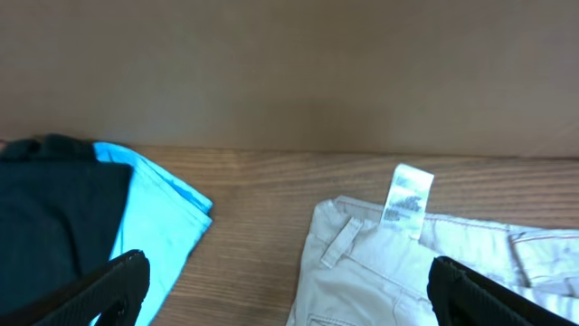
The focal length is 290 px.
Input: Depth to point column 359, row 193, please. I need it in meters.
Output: 0.306
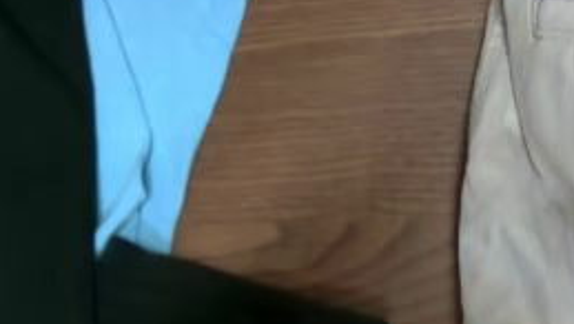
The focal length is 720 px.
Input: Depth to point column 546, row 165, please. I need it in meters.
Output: 0.313
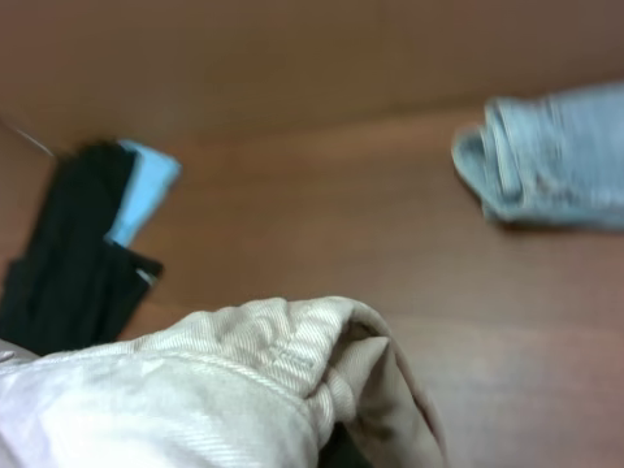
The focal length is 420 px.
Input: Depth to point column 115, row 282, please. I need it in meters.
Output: 0.756
